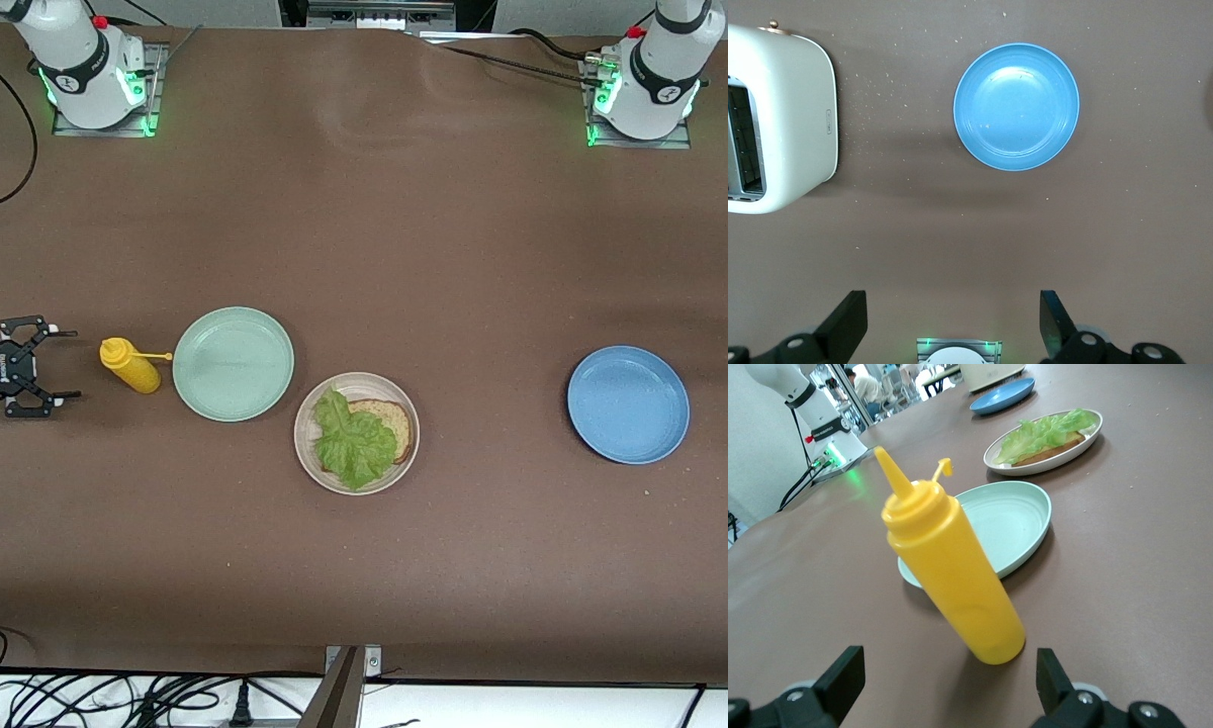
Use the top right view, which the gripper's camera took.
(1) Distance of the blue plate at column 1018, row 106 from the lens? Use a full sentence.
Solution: In this image, the depth of the blue plate at column 1018, row 106 is roughly 47.9 cm.
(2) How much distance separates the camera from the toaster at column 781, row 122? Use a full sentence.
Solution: In this image, the depth of the toaster at column 781, row 122 is roughly 34.1 cm.
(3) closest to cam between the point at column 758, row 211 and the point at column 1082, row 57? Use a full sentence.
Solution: Looking at the point at column 758, row 211 and the point at column 1082, row 57, what sits nearer the lens is the point at column 758, row 211.
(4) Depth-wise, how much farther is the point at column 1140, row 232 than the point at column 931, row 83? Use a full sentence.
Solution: The depth gap between the point at column 931, row 83 and the farther point at column 1140, row 232 is 10.0 cm.
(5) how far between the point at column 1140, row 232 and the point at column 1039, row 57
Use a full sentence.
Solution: distance from the point at column 1140, row 232 to the point at column 1039, row 57 is roughly 38.8 cm
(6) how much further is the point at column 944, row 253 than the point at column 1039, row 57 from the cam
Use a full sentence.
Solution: Relative to the point at column 1039, row 57, the point at column 944, row 253 is further back by 14.3 cm.
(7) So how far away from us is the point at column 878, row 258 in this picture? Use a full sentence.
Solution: From where the picture was taken, the point at column 878, row 258 is about 59.1 cm away.
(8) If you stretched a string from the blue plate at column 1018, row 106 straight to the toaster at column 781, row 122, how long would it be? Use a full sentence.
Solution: distance from the blue plate at column 1018, row 106 to the toaster at column 781, row 122 is roughly 33.3 cm
